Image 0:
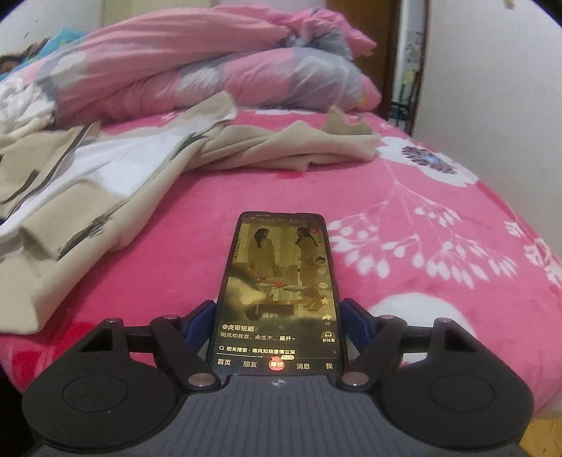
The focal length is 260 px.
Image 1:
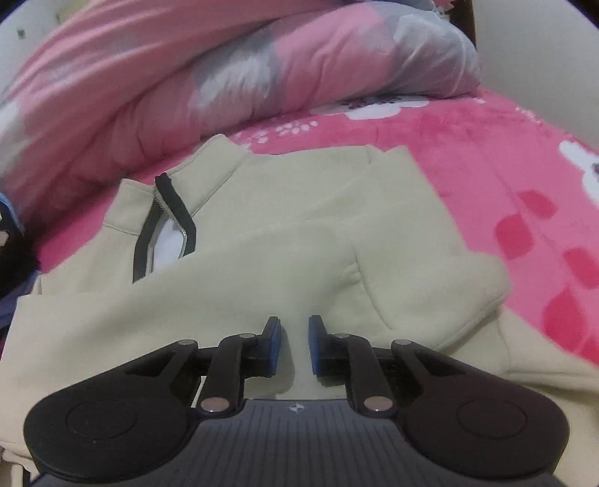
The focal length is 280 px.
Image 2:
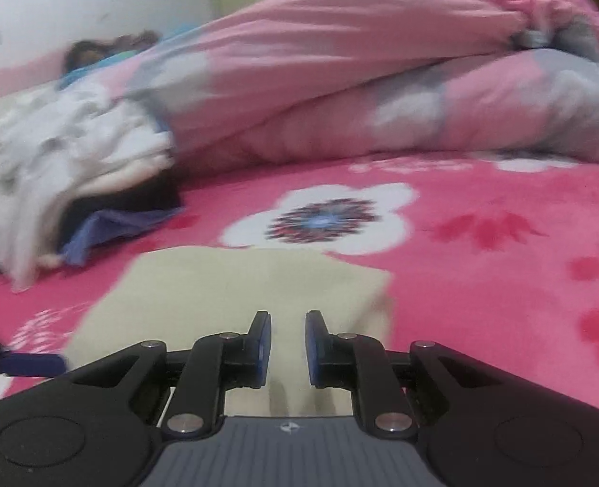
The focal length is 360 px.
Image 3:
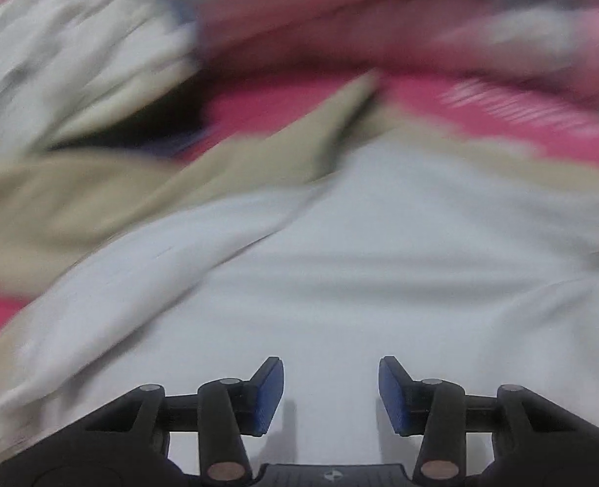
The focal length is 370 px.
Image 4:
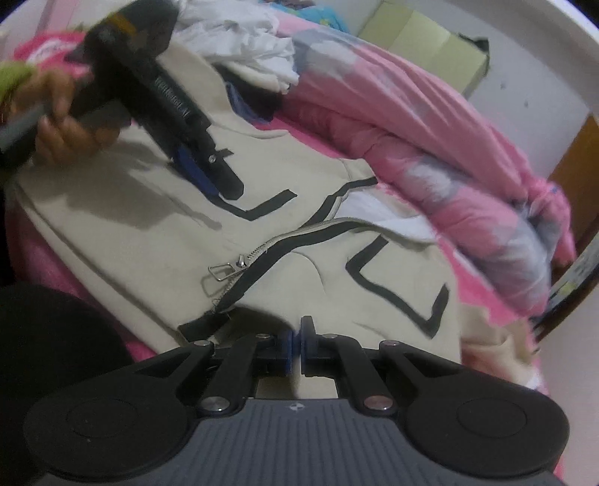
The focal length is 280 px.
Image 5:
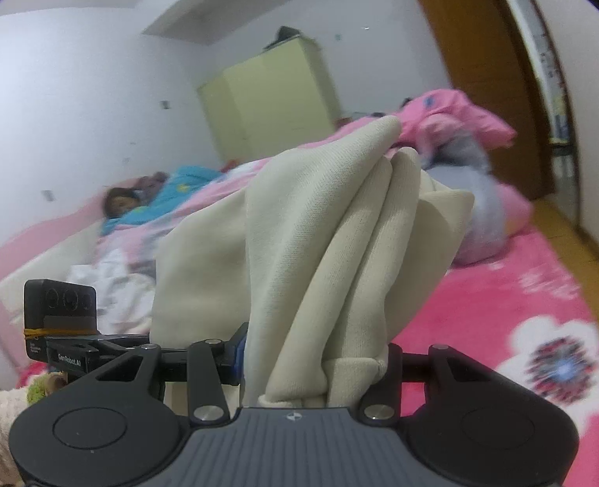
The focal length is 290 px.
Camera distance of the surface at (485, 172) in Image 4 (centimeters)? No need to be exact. Around 59 centimetres
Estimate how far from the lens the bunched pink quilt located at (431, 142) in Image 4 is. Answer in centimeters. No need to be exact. Around 59 centimetres
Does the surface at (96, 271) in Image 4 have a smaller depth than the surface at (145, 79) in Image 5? Yep
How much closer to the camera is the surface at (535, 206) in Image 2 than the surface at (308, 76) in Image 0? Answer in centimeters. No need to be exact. 23 centimetres
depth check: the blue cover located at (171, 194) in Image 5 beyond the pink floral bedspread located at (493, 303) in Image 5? Yep
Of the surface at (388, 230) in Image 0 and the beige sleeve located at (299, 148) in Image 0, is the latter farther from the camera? Yep
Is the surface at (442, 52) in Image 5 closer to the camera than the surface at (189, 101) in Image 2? Nope
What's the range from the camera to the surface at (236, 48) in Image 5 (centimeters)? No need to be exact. Around 240 centimetres
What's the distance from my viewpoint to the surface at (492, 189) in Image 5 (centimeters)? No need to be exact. Around 58 centimetres
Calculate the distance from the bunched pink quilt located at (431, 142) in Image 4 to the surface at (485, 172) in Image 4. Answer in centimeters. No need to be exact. Around 18 centimetres
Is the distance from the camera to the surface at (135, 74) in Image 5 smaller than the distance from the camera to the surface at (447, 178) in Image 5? Nope
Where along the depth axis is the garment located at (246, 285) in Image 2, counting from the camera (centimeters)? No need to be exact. Around 24 centimetres
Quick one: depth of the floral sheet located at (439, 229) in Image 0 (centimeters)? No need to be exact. Around 23 centimetres
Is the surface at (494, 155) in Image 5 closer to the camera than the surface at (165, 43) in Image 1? Nope
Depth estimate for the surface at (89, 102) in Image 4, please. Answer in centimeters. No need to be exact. Around 13 centimetres
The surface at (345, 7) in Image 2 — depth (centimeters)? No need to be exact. Around 48 centimetres
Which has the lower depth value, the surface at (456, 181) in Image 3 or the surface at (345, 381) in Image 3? The surface at (345, 381) in Image 3
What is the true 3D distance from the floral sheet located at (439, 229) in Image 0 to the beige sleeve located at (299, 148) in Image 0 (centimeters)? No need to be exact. Around 19 centimetres
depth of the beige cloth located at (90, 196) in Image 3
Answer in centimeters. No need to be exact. Around 30 centimetres
